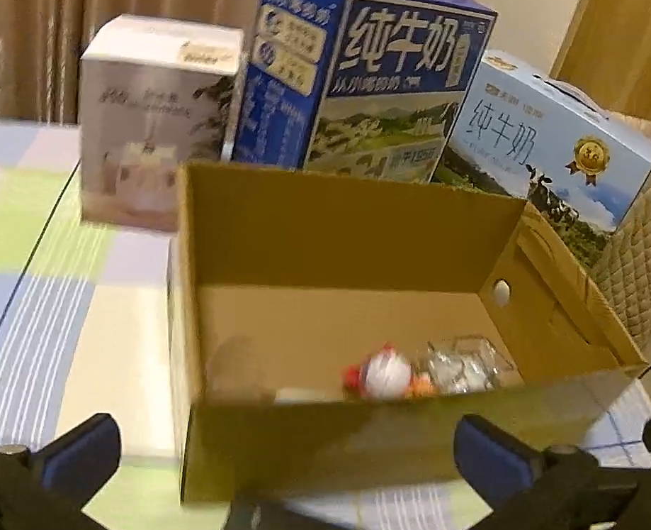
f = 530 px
Q: Which sits in front relative to the camera, the light blue milk carton at (552, 147) or the spot at pixel (93, 162)?
(a) the light blue milk carton at (552, 147) (b) the spot at pixel (93, 162)
A: b
Q: Estimate depth: the dark blue milk carton at (360, 76).
(a) 9.3 inches (b) 16.1 inches (c) 5.4 inches (d) 27.9 inches
A: b
Q: What's the depth of the open cardboard box at (360, 453) in this frame?
(a) 43.7 inches (b) 12.0 inches (c) 18.5 inches (d) 28.4 inches
A: b
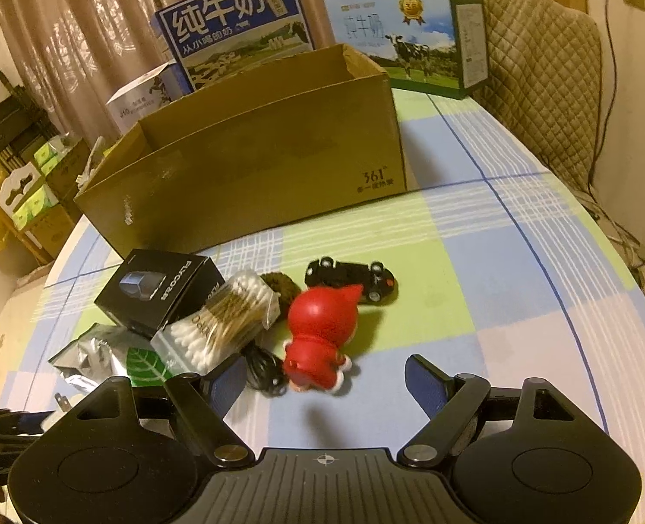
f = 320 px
Q: Which sits in front relative to the camera, the open cardboard box at (257, 165) or the cotton swab pack at (227, 325)?
(a) the open cardboard box (b) the cotton swab pack
A: b
Q: Estimate depth: the spot at pixel (535, 181).
(a) 3.2 inches (b) 6.0 inches (c) 21.2 inches (d) 11.3 inches
A: d
Q: What's the depth of the spot at pixel (345, 403) in this frame?
(a) 7.6 inches (b) 13.5 inches (c) 24.1 inches
A: a
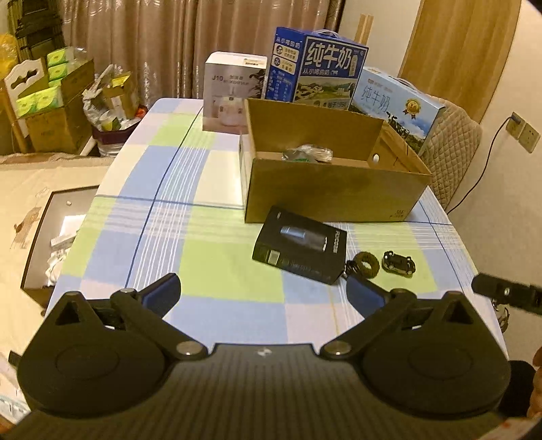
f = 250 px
Q: Which sits in front relative to the camera, the open cardboard box at (335, 190) or the spot at pixel (122, 162)?
(a) the spot at pixel (122, 162) (b) the open cardboard box at (335, 190)
A: b
Q: Estimate depth: the checked desk at (162, 217).
(a) 9.6 inches (b) 15.7 inches
A: b
Q: What's the depth of the spot at pixel (312, 379) in this frame?
(a) 1.9 inches (b) 3.9 inches
A: a
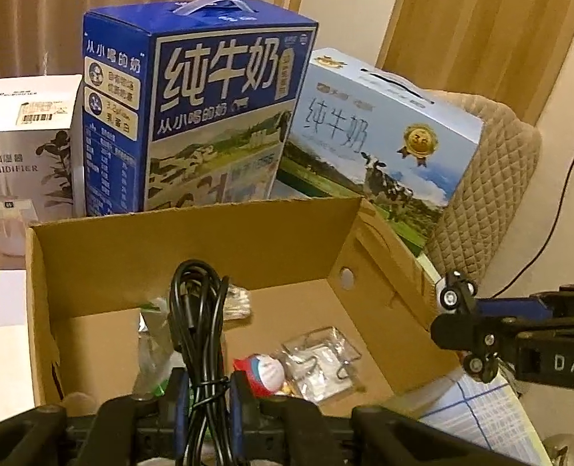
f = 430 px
Q: Estimate depth: the light-blue milk carton at (385, 141).
(a) 14.1 inches (b) 9.0 inches (c) 22.1 inches
A: c
Q: What's the depth of the tall dark-blue milk carton at (207, 103) in this frame?
(a) 13.9 inches (b) 8.6 inches (c) 35.9 inches (d) 22.3 inches
A: a
